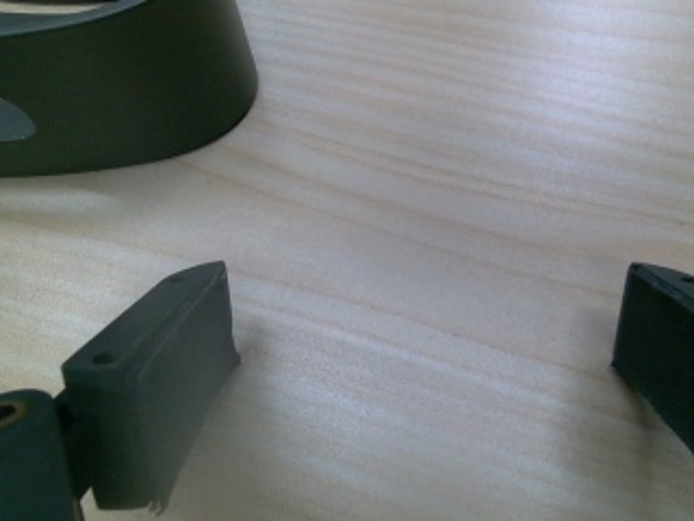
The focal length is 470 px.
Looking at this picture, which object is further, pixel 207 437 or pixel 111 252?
pixel 111 252

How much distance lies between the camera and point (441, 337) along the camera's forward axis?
4.04 inches

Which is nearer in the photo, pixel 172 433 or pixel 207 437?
pixel 172 433

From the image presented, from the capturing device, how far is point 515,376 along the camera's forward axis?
0.10 meters

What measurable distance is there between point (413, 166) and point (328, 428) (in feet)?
0.23

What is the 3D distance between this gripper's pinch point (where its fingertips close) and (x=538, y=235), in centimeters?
3.3

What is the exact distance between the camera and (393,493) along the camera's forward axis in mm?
88

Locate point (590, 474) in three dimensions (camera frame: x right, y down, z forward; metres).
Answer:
(0.047, 0.041, 0.087)

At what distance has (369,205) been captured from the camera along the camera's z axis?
12.1 centimetres

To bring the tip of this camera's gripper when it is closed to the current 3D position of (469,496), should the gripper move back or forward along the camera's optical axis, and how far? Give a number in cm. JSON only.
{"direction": "back", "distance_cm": 2.4}

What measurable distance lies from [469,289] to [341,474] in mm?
48

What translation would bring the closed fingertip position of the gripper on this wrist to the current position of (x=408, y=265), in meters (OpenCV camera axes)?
(-0.002, -0.005, 0.000)

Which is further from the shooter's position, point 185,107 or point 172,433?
point 185,107

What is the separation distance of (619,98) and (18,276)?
0.548 feet

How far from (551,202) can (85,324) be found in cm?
11.5

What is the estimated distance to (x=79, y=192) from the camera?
12.8 cm

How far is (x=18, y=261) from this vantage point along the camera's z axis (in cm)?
11.9

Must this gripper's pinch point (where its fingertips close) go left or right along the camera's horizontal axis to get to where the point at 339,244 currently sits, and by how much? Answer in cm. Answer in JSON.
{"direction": "left", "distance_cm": 1.9}

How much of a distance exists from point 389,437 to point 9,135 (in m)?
0.11

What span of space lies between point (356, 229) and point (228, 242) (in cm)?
3.1

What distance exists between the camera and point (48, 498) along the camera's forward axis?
4.9cm

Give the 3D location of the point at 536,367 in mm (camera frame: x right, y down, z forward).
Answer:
(41, 23, 98)

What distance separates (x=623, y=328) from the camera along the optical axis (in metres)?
0.08

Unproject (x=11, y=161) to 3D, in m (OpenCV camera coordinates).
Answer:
(-0.085, -0.025, 0.126)

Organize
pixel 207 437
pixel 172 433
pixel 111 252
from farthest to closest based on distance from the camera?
pixel 111 252, pixel 207 437, pixel 172 433

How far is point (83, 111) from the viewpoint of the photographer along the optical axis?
114mm

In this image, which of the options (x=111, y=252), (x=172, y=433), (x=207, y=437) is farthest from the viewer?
(x=111, y=252)
